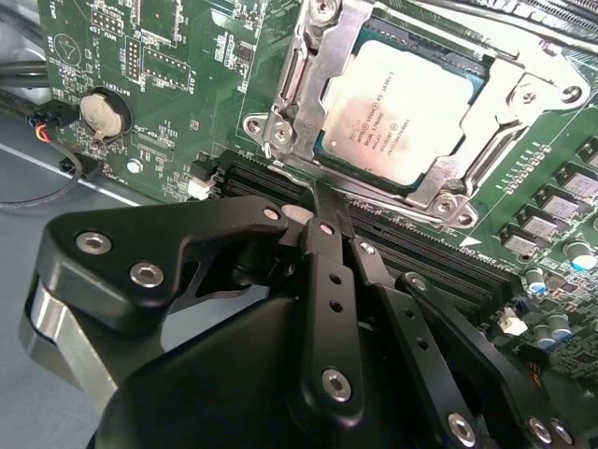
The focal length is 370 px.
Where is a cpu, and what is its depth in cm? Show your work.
Location: (404, 111)
Edge pixels: (336, 89), (458, 142)
Apparent size = √((458 − 336)² + (142 − 89)²) = 133 px
True size ≈ 4.6 cm
Depth = focal length × true size / apparent size = 370 × 4.6 / 133 = 12.8 cm
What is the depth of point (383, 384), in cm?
7.9
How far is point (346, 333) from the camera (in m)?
0.078
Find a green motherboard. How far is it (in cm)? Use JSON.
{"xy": [167, 57], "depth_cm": 14.5}
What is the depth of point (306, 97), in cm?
13.3
